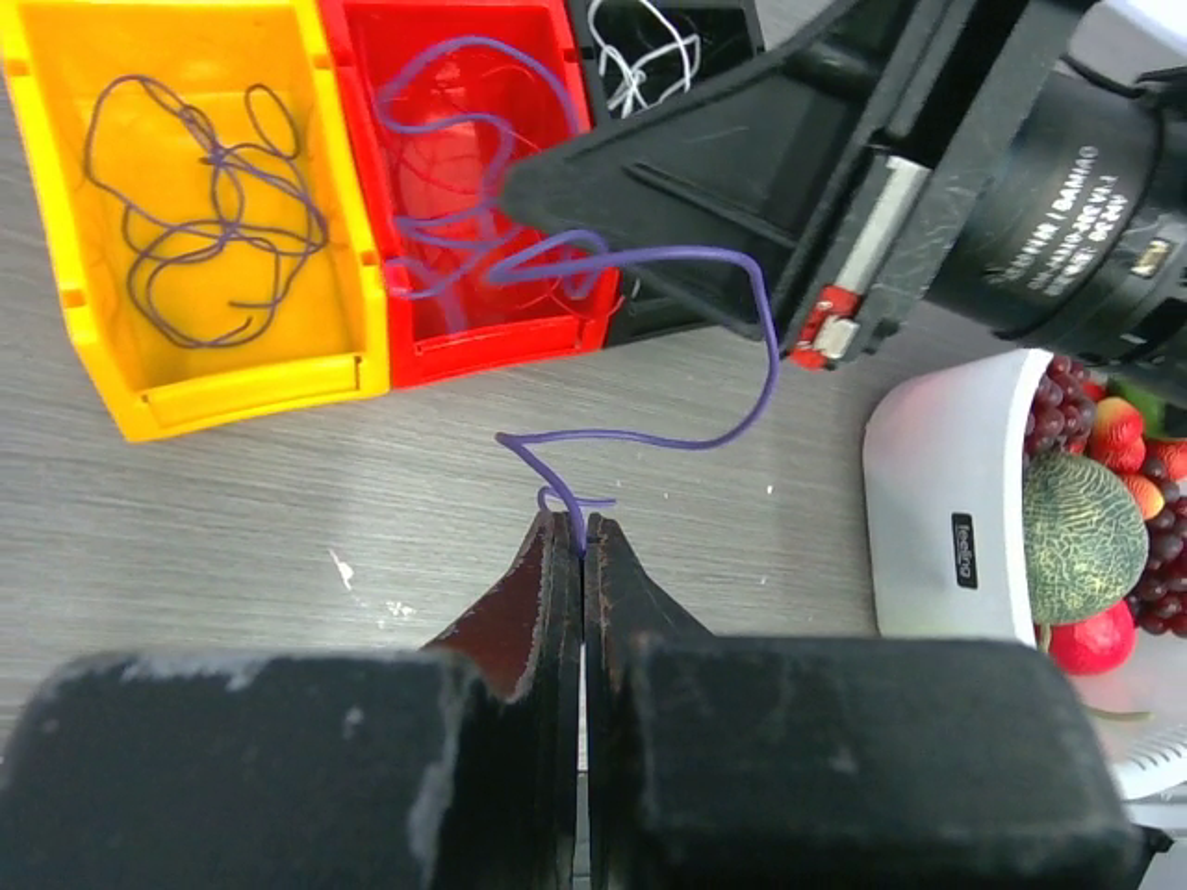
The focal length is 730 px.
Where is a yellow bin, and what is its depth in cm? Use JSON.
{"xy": [216, 260], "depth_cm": 36.4}
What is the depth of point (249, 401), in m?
0.339
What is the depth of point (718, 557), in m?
0.479
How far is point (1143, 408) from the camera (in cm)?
54.1
